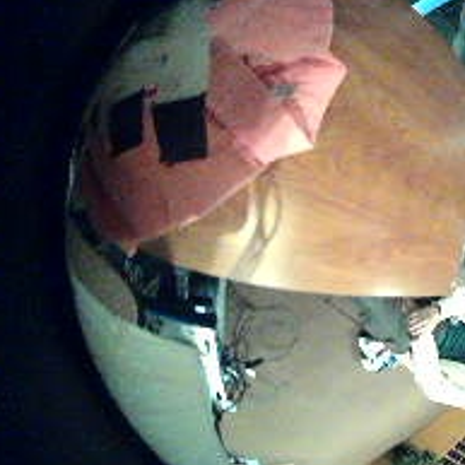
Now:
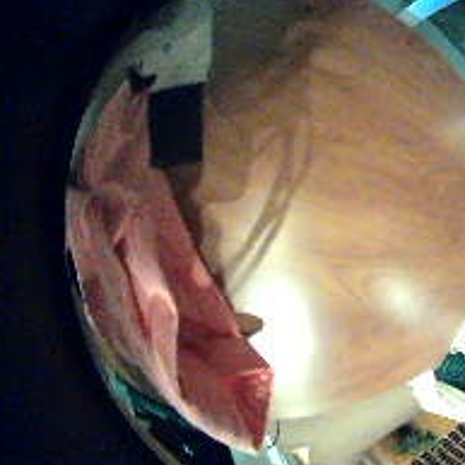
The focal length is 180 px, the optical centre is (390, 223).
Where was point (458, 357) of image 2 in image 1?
[461, 330]
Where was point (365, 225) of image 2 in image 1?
[385, 67]
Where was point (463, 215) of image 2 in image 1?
[451, 109]
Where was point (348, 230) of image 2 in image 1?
[375, 64]
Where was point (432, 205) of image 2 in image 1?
[427, 85]
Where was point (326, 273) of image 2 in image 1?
[358, 79]
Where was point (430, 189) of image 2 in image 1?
[424, 74]
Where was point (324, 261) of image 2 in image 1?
[358, 71]
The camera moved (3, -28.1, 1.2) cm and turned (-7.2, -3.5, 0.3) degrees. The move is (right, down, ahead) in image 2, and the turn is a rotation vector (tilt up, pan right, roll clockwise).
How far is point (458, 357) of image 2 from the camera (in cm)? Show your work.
Same point in image 1: (461, 330)
Lens distortion: too large to triangulate
Estimated depth ≈ 71.8 cm
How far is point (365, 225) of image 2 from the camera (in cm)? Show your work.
Same point in image 1: (385, 67)
Lens distortion: too large to triangulate
Estimated depth ≈ 18.9 cm
